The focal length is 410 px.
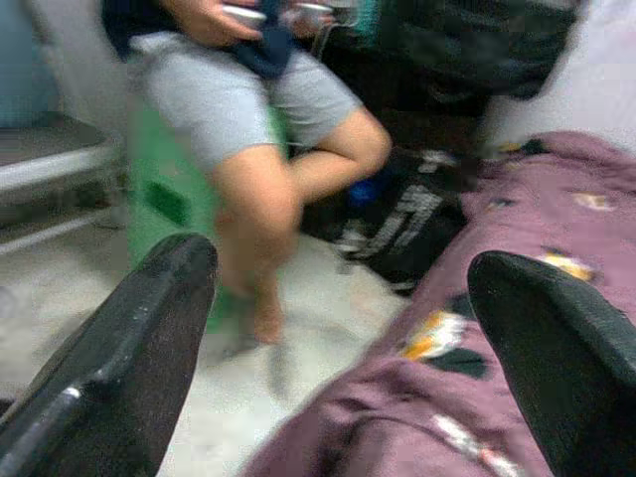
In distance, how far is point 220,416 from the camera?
0.872 metres

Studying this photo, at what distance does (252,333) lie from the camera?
1073 millimetres

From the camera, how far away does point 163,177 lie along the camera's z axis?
2.923ft

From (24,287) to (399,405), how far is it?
1.036 m

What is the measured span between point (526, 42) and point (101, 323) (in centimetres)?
113.5

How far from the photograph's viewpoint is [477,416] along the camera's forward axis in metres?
0.417

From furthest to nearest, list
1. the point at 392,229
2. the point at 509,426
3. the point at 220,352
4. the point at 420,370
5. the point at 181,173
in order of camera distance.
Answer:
the point at 392,229
the point at 220,352
the point at 181,173
the point at 420,370
the point at 509,426

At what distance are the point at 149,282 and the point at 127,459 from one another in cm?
2.8

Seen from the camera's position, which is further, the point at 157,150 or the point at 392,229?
the point at 392,229

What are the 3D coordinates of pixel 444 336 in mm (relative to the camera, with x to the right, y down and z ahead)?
(179, 140, 577)

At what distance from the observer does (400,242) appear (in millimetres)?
1190

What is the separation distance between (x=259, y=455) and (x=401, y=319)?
40.4cm

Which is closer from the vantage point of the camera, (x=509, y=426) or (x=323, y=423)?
(x=509, y=426)

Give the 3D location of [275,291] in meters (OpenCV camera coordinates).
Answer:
(-0.096, 0.116, 0.881)

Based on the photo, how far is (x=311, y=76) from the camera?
86.2 centimetres

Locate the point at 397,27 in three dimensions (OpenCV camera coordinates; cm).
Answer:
(20.1, -54.4, 103.1)

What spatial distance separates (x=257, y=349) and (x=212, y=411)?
199mm

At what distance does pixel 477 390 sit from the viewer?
452 mm

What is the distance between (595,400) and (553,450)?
0.017 meters

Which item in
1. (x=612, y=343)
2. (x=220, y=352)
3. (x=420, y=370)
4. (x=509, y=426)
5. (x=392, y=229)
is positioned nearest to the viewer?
(x=612, y=343)

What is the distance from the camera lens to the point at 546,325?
0.073 metres

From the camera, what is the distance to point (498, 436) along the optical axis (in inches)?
15.83
